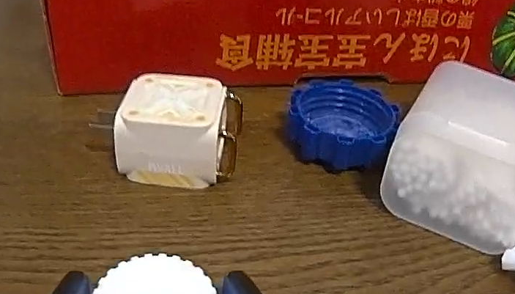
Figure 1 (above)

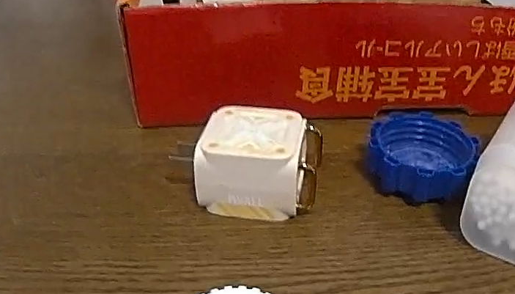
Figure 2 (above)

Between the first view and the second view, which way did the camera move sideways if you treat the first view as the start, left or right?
left
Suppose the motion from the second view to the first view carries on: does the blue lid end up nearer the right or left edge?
left
